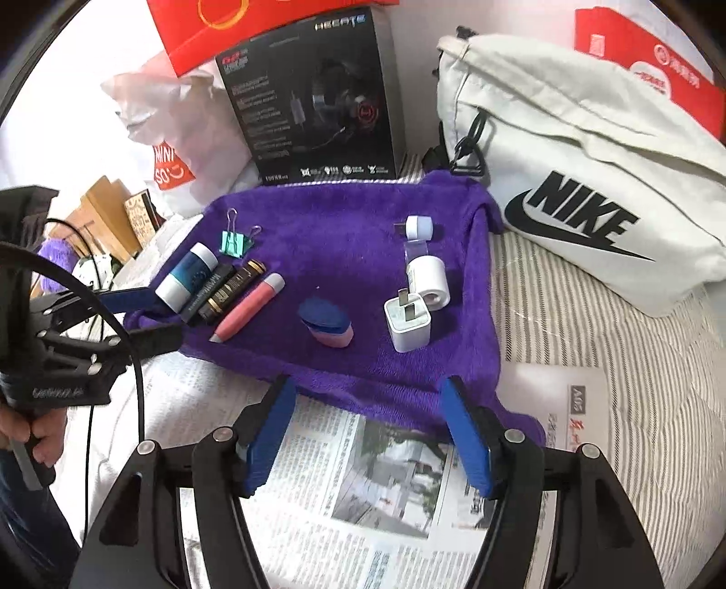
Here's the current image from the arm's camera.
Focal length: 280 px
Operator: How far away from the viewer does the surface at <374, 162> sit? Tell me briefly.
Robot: Maybe 32.2 cm.
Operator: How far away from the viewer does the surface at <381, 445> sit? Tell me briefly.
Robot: Maybe 16.1 cm.
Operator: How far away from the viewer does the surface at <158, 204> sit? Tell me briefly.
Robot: Maybe 36.9 cm.
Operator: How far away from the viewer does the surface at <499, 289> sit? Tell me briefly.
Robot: Maybe 21.4 cm.
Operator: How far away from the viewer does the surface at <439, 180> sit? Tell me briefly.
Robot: Maybe 25.3 cm.
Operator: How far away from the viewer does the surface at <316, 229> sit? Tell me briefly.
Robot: Maybe 28.7 cm.
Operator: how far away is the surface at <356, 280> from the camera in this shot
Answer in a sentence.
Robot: I'd estimate 23.6 cm.
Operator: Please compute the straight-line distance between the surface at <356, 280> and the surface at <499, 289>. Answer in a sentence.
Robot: My estimate is 12.1 cm.
